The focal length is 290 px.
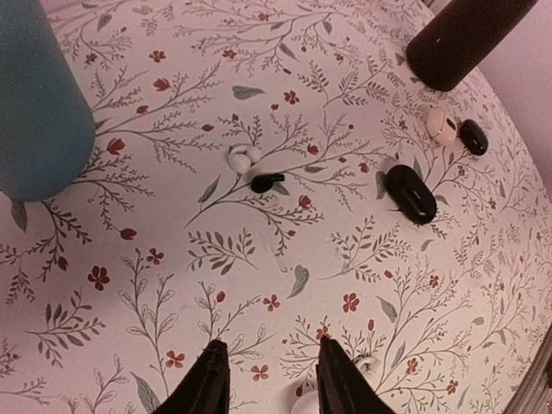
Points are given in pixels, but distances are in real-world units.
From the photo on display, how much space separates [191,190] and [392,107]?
25.5 centimetres

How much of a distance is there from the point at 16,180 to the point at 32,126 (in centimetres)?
4.9

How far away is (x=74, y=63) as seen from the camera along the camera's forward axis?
0.225m

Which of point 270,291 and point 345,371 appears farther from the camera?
point 270,291

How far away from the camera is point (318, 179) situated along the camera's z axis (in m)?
0.259

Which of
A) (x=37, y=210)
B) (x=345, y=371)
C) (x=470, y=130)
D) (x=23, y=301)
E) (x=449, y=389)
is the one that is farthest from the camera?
(x=470, y=130)

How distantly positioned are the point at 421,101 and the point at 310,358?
0.344 metres

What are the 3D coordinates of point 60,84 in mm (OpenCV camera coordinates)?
(-127, -71, 135)

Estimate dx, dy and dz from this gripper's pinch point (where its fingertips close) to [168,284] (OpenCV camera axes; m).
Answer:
(-0.075, 0.006, 0.102)

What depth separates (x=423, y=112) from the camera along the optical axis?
1.125 ft

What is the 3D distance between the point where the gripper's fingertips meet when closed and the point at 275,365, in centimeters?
12.5

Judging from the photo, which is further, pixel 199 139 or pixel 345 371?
pixel 199 139

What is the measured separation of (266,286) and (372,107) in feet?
0.758

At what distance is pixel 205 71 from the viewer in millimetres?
263

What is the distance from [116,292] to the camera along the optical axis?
0.597ft

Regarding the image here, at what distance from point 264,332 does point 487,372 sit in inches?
11.44

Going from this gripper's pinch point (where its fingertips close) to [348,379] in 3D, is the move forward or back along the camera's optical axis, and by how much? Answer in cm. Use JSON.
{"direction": "back", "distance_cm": 2.6}

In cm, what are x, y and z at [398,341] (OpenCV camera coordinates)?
(11.3, 12.6, 23.1)

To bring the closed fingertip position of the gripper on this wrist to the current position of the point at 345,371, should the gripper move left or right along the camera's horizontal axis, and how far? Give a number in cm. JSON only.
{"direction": "right", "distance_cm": 2.0}

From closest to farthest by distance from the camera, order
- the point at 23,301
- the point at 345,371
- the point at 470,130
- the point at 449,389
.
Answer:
the point at 345,371 < the point at 23,301 < the point at 449,389 < the point at 470,130

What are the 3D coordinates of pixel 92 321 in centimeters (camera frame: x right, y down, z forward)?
(-12.7, 8.4, 17.0)

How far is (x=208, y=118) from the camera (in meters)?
0.247

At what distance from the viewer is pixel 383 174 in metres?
0.284

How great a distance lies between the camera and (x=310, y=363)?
0.671 feet

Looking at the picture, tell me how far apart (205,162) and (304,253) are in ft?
0.355

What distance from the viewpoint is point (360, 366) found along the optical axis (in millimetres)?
213

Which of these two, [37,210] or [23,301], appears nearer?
[23,301]
